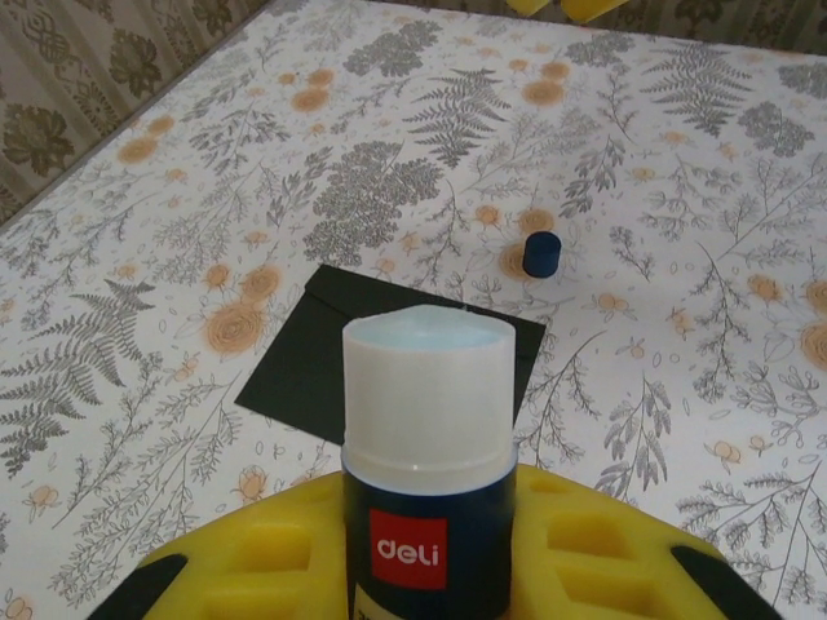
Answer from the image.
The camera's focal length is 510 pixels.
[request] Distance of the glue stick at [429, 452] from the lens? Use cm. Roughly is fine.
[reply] 6 centimeters from the camera.
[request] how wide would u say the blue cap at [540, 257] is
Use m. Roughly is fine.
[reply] Best guess: 0.02 meters.
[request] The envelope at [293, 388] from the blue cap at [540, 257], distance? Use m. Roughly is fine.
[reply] Close to 0.19 meters.
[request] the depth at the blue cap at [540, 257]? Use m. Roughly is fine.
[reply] It's about 0.35 meters away.
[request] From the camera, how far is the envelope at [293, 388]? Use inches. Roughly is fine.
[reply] Close to 13 inches.
